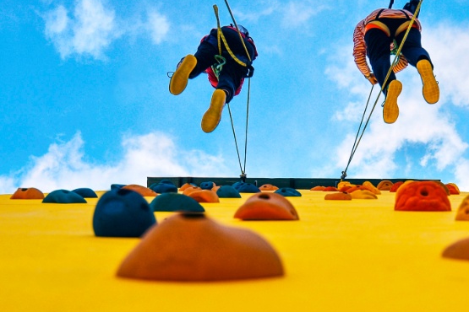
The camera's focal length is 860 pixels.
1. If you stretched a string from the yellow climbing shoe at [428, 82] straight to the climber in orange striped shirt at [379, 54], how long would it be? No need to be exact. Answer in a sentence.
It's about 0.6 m.
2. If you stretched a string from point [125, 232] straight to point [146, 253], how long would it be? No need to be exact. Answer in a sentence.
It's about 0.4 m.
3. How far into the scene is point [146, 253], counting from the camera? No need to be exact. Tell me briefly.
Roughly 1.7 m from the viewpoint.
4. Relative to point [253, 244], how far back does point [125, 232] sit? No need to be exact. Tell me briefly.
by 0.3 m
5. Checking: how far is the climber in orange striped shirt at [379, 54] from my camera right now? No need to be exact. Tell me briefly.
Close to 5.0 m.
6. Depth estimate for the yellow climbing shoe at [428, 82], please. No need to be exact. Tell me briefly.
4.4 m, roughly.
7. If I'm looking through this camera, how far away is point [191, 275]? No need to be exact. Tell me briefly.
Looks like 1.7 m.
